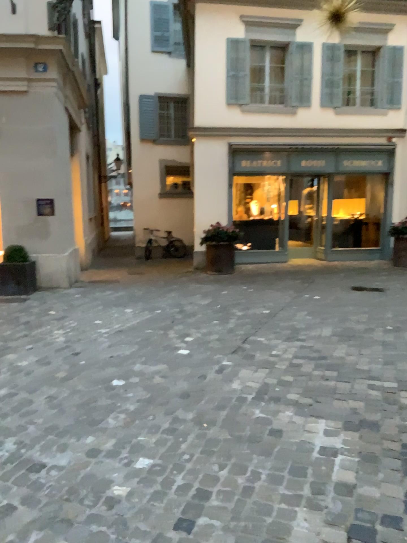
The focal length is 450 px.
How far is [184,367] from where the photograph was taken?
3752mm

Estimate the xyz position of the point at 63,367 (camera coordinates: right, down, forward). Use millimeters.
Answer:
(-1159, 845, 3777)

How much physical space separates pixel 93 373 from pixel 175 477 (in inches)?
61.4

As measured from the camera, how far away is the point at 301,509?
6.66 feet

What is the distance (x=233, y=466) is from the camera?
2.34 metres

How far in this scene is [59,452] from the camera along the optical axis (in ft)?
8.24

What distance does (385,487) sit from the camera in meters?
2.17

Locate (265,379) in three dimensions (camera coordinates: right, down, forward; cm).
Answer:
(48, 87, 347)

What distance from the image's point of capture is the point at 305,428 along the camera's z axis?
107 inches

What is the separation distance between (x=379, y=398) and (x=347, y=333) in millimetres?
1589

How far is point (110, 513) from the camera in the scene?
79.6 inches

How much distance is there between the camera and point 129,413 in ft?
9.66

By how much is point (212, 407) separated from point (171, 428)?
372 mm

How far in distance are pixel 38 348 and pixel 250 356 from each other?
1994mm

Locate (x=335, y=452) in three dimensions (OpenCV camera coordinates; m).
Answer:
(0.72, 1.01, 2.46)

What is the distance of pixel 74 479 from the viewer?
227 centimetres
